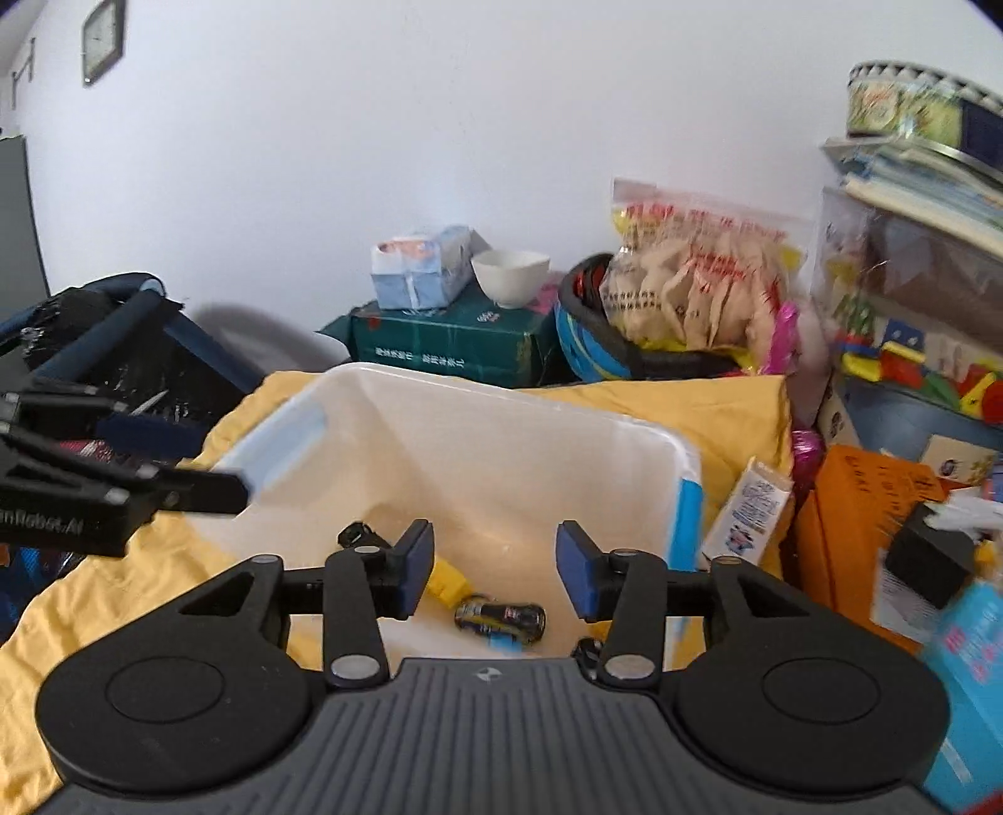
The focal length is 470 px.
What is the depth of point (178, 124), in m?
0.73
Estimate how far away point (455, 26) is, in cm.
50.6
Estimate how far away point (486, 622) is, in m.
0.31
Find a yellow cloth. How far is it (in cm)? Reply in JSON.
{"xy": [709, 408], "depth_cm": 40.2}
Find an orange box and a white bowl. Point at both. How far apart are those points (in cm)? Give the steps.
Orange box: pixel (866, 521), depth ≈ 26.3 cm
White bowl: pixel (511, 273), depth ≈ 55.7 cm
Gap across the image ≈ 36.4 cm
Depth gap = 55.7 − 26.3 = 29.4 cm
Straight-line distance = √(gap across the image² + depth gap²) = √(36.4² + 29.4²) = 46.8 cm
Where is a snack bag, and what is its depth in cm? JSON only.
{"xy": [696, 283], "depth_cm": 44.7}
